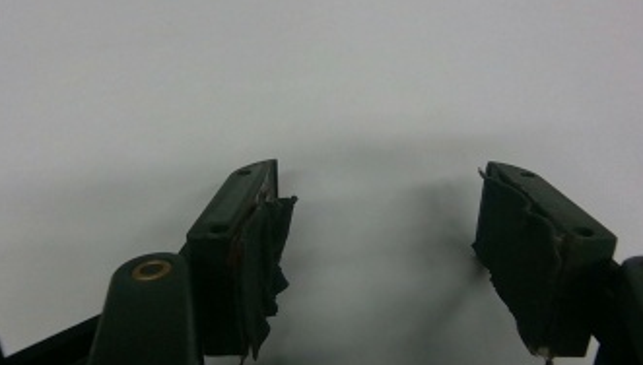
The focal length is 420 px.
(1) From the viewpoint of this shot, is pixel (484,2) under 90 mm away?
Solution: no
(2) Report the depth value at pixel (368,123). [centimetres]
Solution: Looks like 15.3 cm.
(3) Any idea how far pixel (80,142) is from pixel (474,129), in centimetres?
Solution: Roughly 14.0 cm in a straight line.
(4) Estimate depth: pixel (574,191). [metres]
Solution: Its depth is about 0.143 m.
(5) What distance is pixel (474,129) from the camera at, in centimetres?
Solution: The camera is 15.1 cm from pixel (474,129).
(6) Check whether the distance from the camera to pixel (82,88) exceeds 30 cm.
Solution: no
